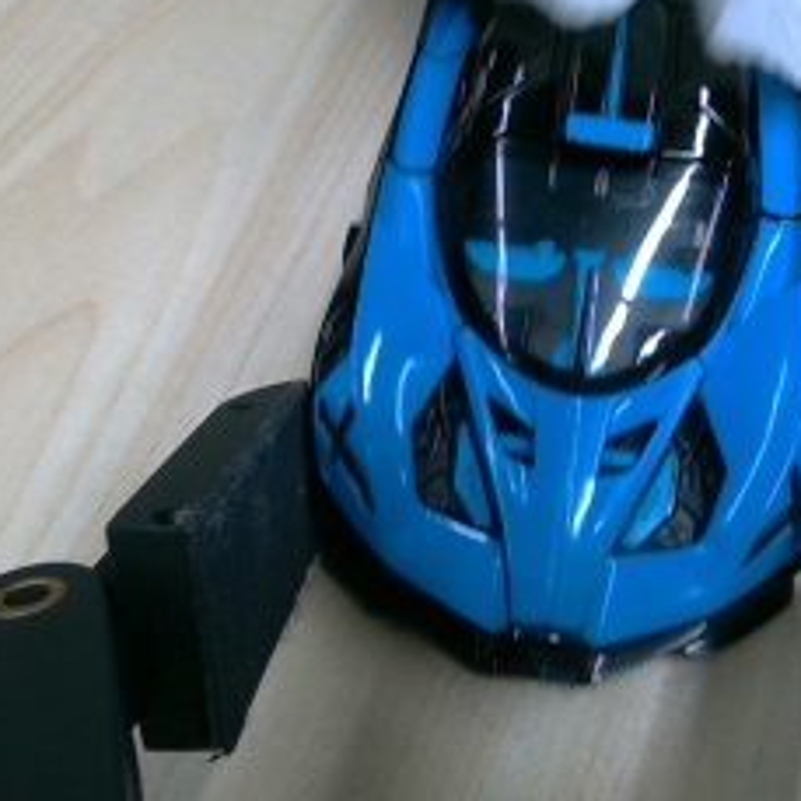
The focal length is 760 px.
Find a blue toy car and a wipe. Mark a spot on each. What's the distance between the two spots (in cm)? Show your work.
Blue toy car: pixel (575, 390), depth ≈ 8.1 cm
Wipe: pixel (767, 19), depth ≈ 9.8 cm
Gap across the image ≈ 5.5 cm
Depth gap = 9.8 − 8.1 = 1.7 cm
Total distance = √(gap across the image² + depth gap²) = √(5.5² + 1.7²) = 5.8 cm
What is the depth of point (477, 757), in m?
0.098
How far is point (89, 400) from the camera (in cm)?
11.8
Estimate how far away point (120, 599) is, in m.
0.064
